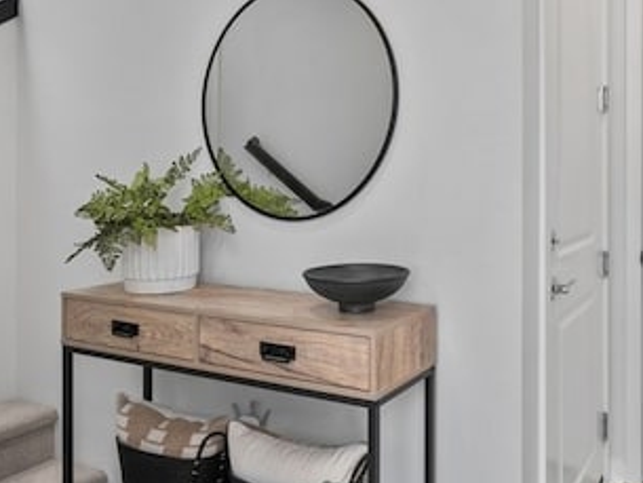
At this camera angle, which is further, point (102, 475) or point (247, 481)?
point (102, 475)

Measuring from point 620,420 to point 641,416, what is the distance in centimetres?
9

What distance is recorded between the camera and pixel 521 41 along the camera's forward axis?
160cm

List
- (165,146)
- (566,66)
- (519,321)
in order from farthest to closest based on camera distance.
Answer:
(165,146)
(566,66)
(519,321)

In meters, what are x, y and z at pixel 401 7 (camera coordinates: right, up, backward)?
(0.22, 0.65, -1.80)

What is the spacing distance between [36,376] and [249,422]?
3.84 feet

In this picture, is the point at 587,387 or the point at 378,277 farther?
the point at 587,387

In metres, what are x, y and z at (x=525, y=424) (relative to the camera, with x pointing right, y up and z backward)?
(0.53, -0.47, -1.71)

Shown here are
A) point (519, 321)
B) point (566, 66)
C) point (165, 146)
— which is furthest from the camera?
point (165, 146)

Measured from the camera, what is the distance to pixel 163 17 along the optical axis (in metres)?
2.32

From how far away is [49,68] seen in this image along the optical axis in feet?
8.79

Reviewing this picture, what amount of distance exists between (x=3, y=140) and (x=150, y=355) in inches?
51.7

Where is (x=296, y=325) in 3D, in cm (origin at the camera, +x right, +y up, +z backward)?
(-5, -20, -167)

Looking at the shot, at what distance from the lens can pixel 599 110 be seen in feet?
8.04

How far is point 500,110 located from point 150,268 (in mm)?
1107

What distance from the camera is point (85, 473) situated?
2621 millimetres

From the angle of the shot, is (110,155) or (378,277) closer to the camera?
(378,277)

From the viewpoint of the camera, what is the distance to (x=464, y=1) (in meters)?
1.68

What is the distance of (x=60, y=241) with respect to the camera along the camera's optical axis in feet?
8.83

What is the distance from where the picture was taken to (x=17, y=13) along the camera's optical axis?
2772mm

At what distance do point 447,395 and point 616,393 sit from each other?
1211mm

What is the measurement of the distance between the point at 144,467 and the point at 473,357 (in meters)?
1.01

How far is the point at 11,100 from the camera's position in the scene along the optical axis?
2783 millimetres
